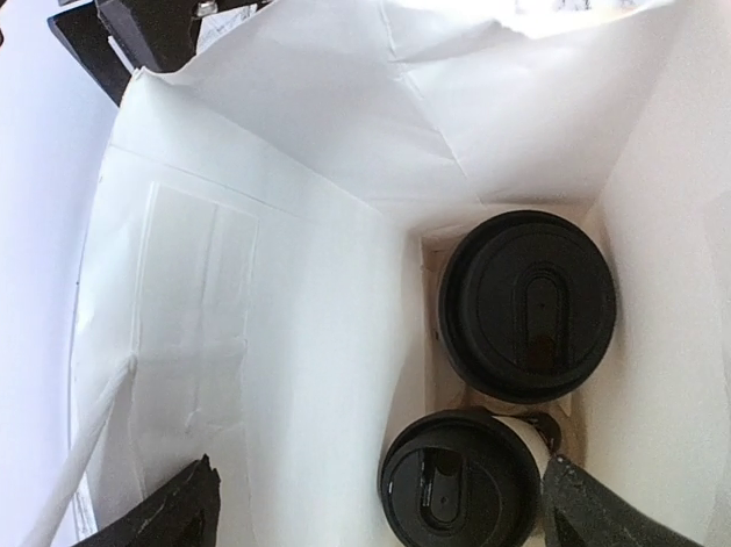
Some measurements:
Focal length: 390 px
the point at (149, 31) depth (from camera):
6.9 centimetres
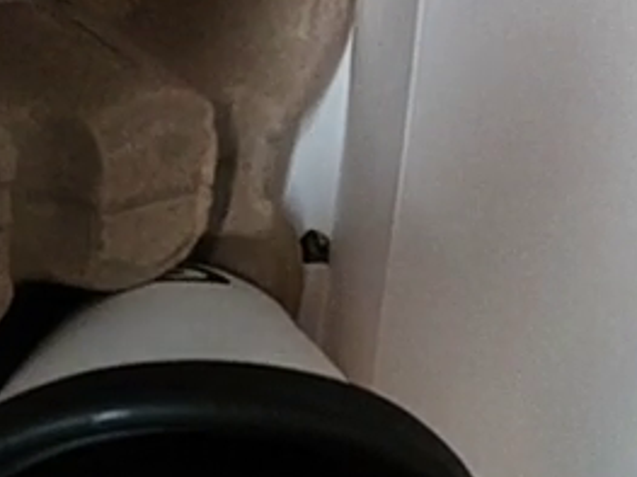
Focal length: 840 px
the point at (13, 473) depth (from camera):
8.3 centimetres
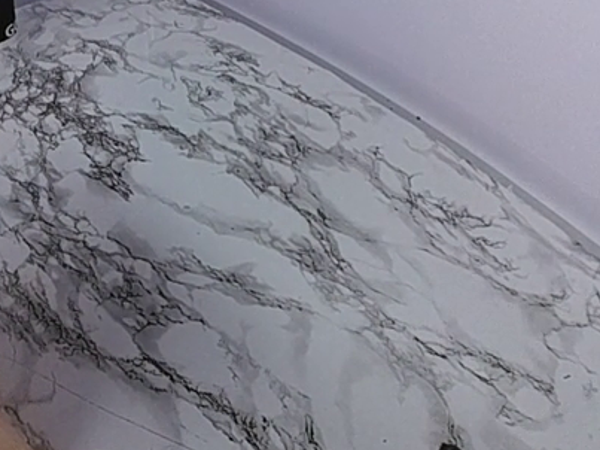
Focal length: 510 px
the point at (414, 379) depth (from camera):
36.4 centimetres
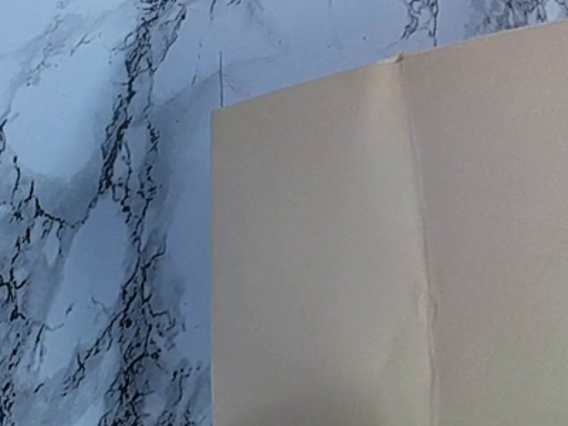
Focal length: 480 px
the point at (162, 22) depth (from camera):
20.3 centimetres
